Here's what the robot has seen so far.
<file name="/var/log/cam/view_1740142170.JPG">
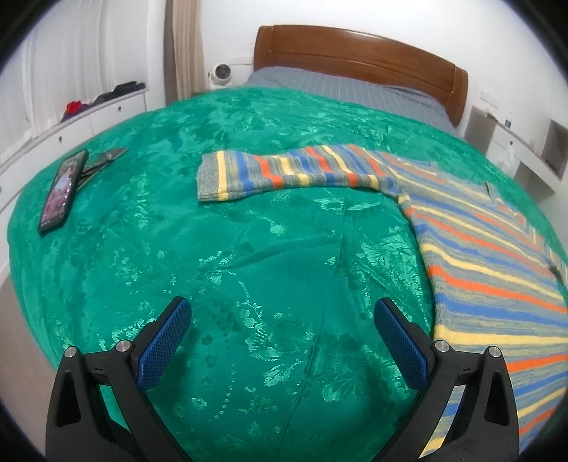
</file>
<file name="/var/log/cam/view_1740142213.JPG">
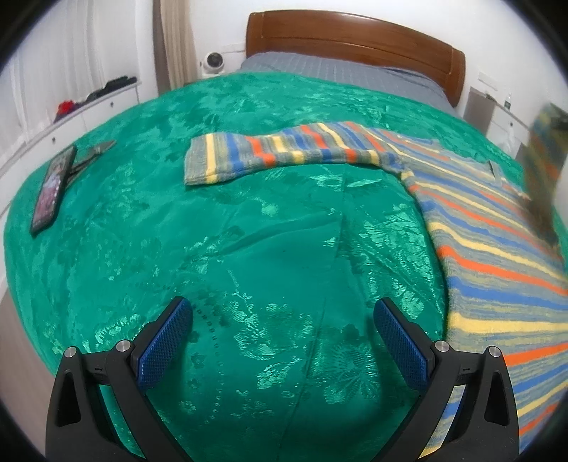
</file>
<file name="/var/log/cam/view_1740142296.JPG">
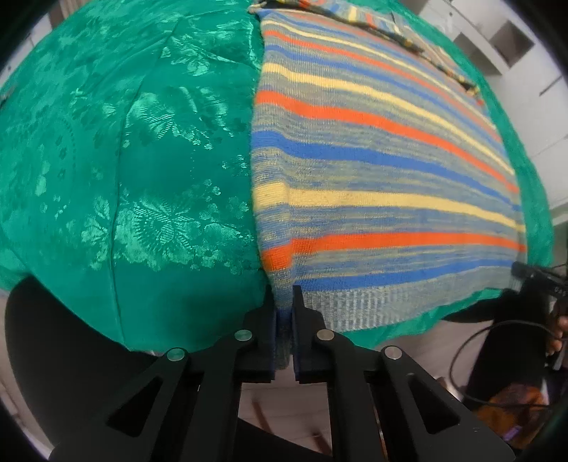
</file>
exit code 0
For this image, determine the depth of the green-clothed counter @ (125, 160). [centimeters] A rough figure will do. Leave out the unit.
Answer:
9
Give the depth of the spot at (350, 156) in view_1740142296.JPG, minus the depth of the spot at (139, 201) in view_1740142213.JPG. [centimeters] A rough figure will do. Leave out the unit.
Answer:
-4
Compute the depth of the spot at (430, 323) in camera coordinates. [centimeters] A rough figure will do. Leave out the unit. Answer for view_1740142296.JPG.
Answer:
14
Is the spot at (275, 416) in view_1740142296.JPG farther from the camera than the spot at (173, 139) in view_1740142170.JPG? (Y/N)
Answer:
Y.
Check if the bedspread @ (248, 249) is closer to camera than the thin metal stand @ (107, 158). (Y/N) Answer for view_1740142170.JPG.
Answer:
Y.
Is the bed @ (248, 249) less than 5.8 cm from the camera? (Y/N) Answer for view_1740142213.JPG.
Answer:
N.
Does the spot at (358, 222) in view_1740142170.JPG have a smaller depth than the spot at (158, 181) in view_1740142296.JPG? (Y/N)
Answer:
N.
